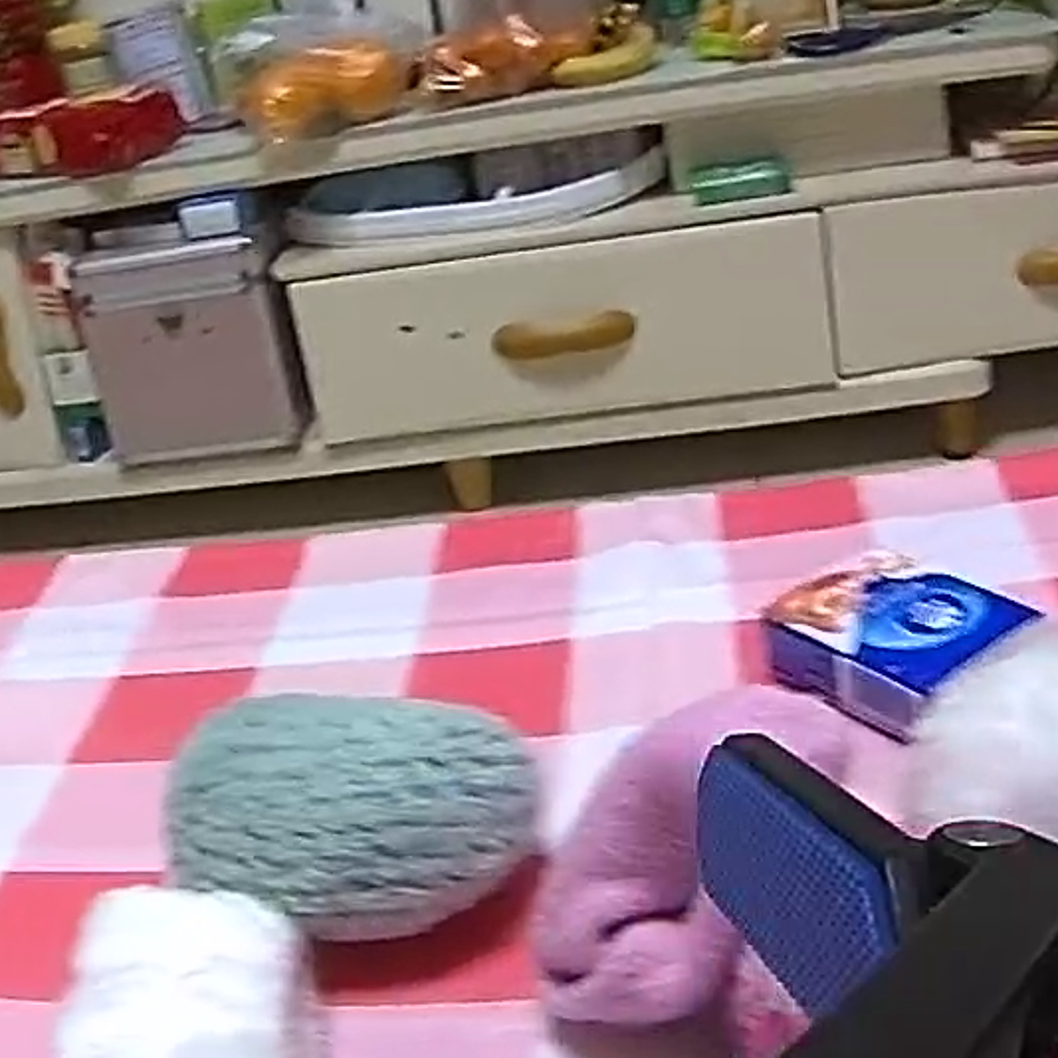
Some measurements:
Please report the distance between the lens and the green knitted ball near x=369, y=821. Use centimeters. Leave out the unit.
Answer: 33
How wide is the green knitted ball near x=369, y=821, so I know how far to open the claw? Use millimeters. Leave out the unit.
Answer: 57
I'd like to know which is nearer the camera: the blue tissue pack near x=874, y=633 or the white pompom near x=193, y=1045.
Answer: white pompom
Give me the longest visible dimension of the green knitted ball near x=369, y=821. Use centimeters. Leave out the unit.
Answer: 9
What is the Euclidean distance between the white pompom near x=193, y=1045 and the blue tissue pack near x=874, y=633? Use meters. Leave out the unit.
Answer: 0.22
